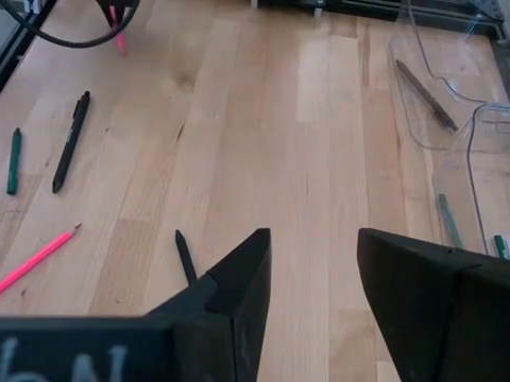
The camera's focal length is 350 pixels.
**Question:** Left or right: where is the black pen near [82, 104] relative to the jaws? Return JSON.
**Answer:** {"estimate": "left"}

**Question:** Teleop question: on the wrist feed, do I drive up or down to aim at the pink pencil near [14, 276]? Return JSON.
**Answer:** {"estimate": "down"}

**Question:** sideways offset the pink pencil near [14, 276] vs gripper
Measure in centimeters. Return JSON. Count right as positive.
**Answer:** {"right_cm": -27.7}

